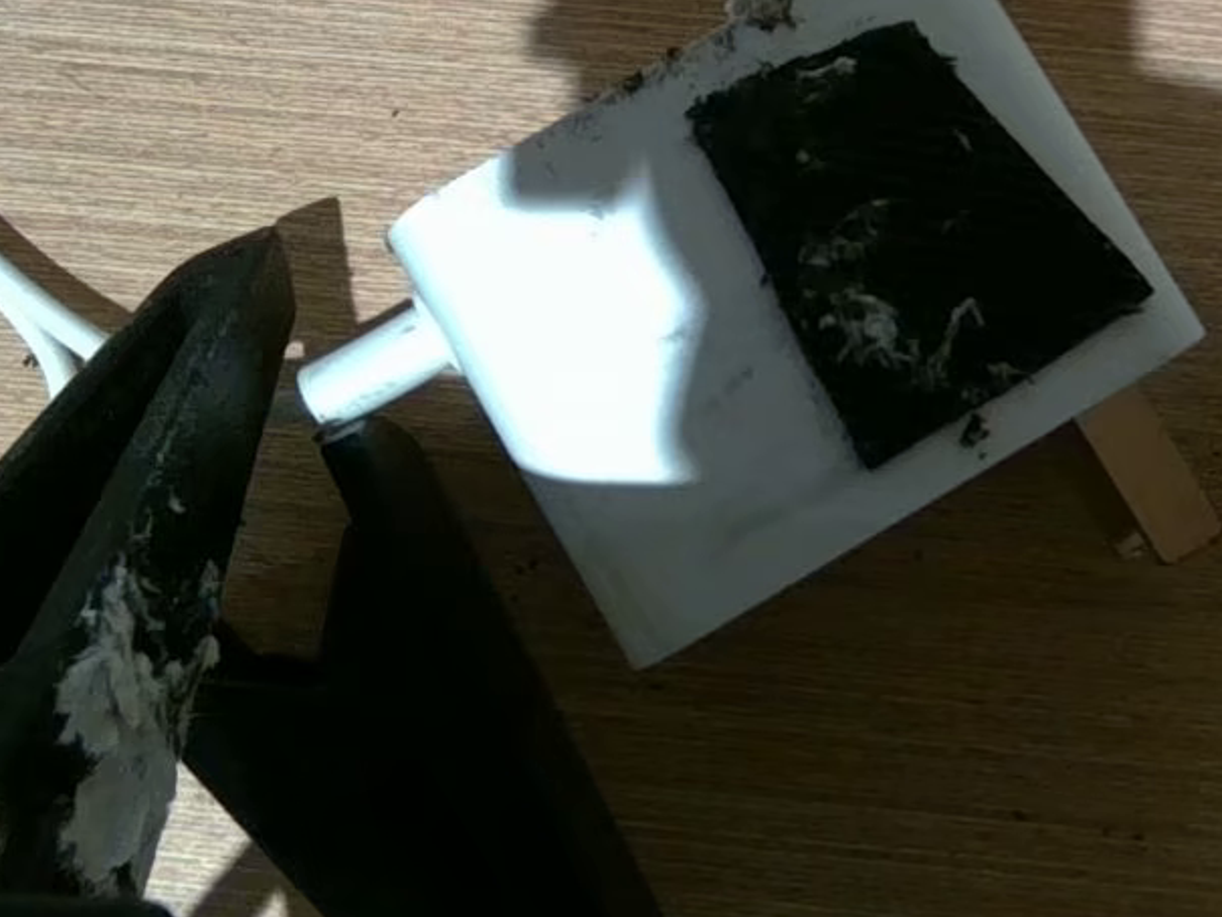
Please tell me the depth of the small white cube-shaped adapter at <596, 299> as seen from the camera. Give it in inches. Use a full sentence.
The distance between the lens and the small white cube-shaped adapter at <596, 299> is 4.1 inches.
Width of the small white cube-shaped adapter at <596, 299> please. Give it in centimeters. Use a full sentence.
A grasp on the small white cube-shaped adapter at <596, 299> requires a jaw opening of about 5.2 centimeters.
